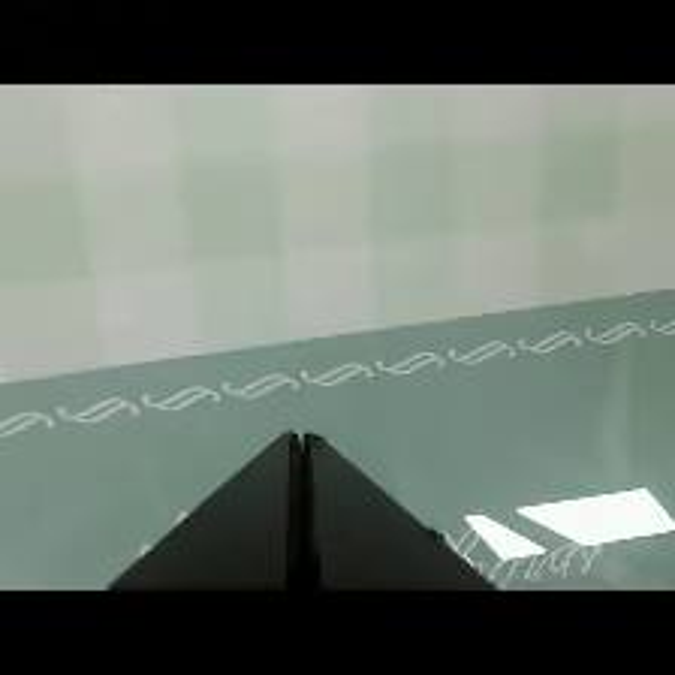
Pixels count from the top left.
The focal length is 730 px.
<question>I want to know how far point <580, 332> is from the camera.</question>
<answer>About 342 millimeters from the camera.</answer>
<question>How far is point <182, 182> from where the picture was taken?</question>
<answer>287 millimeters.</answer>
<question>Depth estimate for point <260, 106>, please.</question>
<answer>Roughly 286 millimeters.</answer>
